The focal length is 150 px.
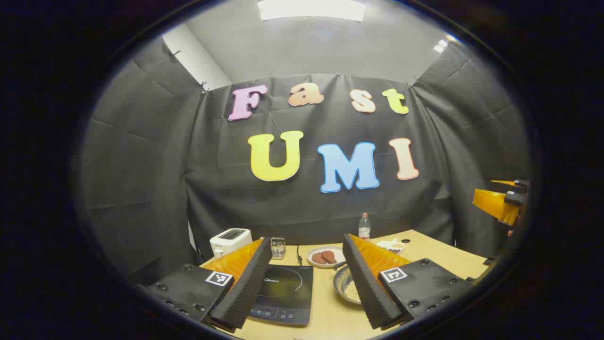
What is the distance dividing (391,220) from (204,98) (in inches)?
72.37

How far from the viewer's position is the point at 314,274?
0.515m

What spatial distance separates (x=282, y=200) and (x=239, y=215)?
31.4 centimetres

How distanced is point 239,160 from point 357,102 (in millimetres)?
968

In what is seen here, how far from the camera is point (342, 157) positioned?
90.2 cm

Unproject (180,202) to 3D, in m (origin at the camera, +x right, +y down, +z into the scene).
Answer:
(-0.802, 0.220, 0.744)

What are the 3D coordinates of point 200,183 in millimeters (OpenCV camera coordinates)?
(-704, 82, 883)

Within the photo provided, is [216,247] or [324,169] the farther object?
[324,169]

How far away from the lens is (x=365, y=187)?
2.868 feet

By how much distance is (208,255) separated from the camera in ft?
2.650

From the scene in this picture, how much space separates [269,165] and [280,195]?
0.221 m

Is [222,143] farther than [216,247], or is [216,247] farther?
[222,143]

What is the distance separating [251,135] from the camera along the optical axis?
0.935 meters

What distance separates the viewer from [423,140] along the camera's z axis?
0.879 metres

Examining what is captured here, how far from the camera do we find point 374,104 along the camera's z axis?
0.949 m

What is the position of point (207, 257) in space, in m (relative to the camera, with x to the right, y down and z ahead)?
(-0.713, 0.722, 0.804)

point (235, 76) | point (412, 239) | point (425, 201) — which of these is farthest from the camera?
point (235, 76)

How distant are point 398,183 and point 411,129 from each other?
0.529 metres

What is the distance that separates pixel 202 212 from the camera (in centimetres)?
84.7

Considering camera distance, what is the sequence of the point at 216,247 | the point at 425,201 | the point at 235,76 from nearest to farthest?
the point at 216,247
the point at 425,201
the point at 235,76

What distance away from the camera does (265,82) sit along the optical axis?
100.9cm

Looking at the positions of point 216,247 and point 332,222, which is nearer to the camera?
point 216,247

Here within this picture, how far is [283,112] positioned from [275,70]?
172.4cm
